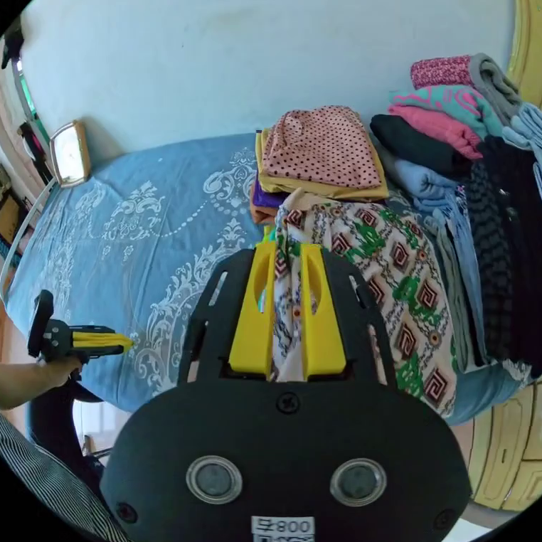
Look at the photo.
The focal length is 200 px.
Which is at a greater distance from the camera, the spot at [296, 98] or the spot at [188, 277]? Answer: That's the spot at [296, 98].
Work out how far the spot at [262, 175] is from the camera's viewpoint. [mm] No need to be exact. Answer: Roughly 519 mm.
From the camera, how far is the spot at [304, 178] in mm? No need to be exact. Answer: Roughly 508 mm from the viewpoint.
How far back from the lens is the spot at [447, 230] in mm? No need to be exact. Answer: Around 472 mm.
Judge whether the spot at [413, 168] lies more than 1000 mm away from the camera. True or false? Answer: False
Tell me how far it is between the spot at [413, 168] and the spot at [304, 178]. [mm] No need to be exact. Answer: My estimate is 437 mm.
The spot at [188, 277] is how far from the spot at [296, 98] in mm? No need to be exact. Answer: About 962 mm apart.
